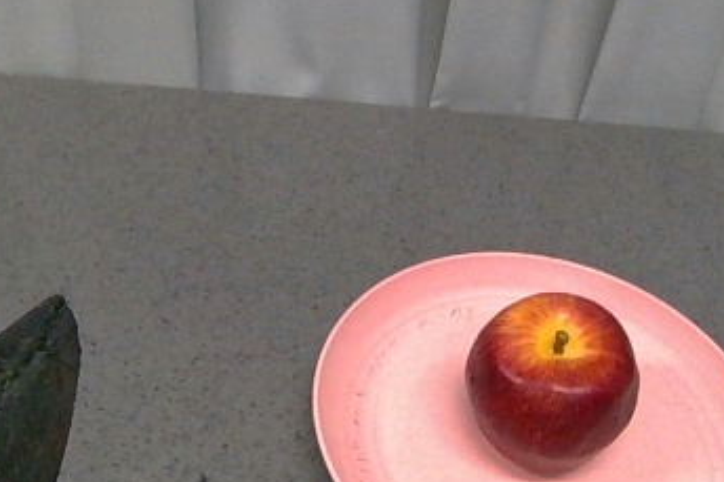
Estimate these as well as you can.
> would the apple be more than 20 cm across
No
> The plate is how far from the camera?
42.6 cm
